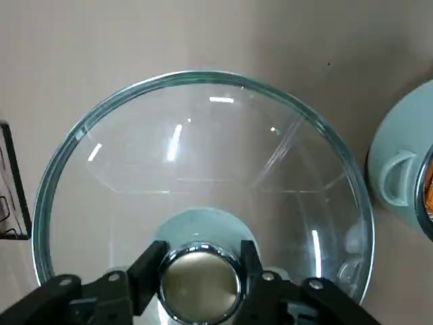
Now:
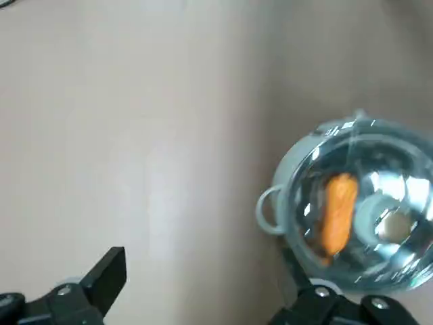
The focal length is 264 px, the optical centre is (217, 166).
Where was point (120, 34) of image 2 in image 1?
out of view
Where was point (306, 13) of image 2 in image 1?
out of view
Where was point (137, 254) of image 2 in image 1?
hidden
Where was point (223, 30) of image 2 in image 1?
out of view
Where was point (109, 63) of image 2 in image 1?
out of view
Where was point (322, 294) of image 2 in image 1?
on the gripper
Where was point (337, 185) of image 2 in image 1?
out of view
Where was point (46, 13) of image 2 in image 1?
out of view
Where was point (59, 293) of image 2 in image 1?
on the gripper
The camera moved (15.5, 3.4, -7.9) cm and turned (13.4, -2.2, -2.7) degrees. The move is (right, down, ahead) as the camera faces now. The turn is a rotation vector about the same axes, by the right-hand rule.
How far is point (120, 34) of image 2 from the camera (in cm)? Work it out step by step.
In image 1: out of view, so can't triangulate
Estimated depth ≈ 49.7 cm
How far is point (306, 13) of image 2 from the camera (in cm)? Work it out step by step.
In image 1: out of view, so can't triangulate
Estimated depth ≈ 46.7 cm
